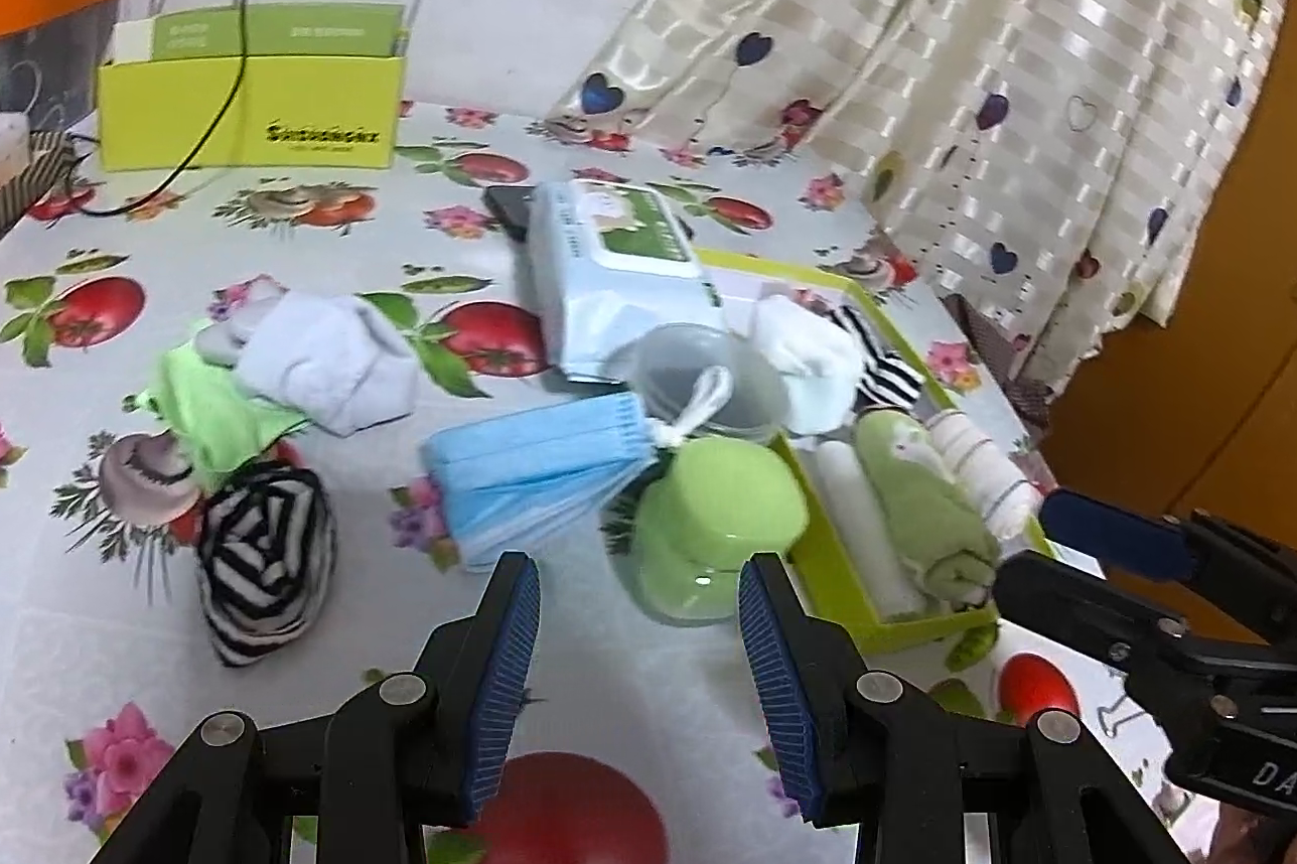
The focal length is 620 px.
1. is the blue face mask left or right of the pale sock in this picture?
right
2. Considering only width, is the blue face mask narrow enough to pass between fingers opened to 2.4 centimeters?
no
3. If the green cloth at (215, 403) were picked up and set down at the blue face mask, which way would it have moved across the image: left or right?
right
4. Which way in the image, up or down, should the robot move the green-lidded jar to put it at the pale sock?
up
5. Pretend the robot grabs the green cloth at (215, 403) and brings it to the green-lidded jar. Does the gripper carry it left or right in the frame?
right
